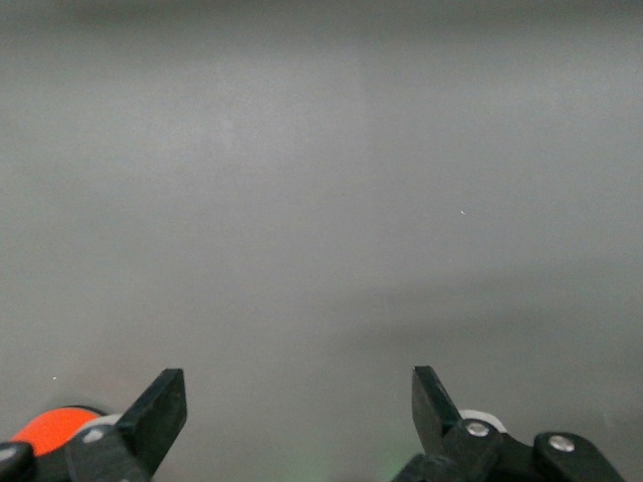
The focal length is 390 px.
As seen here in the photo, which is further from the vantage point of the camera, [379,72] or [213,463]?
[213,463]

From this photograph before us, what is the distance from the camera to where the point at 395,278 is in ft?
2.054

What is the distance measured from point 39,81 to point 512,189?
2.429ft

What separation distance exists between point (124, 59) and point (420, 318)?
0.607 metres

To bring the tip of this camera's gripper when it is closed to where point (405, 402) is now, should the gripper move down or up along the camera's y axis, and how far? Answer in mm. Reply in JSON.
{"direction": "down", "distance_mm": 203}

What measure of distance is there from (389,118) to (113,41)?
1.400ft

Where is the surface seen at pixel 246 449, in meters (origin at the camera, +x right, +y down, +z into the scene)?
(-0.135, 0.352, 0.667)

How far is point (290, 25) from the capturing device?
57.0 cm

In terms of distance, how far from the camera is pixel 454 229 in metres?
0.616

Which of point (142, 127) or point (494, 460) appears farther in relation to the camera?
point (142, 127)

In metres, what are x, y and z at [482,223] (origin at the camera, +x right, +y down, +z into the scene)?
(0.250, -0.035, 0.615)

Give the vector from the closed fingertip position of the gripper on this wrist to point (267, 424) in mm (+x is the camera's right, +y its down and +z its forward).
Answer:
(-87, 243, 497)

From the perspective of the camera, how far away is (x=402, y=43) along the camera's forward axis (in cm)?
57.5

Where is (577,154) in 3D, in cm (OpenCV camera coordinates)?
(39.3, -14.2, 60.1)

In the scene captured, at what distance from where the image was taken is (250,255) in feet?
2.031

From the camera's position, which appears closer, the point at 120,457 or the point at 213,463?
the point at 120,457

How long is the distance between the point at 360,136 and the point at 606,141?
0.382 metres

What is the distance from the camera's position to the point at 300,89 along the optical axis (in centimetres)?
58.3

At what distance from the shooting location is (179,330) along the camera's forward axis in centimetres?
63.6

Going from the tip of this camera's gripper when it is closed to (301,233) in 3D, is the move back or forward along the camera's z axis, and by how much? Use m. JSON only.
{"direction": "forward", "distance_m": 0.450}

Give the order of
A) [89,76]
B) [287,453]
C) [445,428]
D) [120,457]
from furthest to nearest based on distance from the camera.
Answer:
1. [287,453]
2. [89,76]
3. [445,428]
4. [120,457]

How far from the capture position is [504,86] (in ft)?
1.919

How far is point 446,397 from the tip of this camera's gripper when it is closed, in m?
0.064

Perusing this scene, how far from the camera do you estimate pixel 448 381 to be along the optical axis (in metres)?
0.651

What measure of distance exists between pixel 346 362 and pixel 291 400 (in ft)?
0.373

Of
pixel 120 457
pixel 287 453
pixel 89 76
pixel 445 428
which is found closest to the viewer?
pixel 120 457

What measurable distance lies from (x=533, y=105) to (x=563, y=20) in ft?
0.413
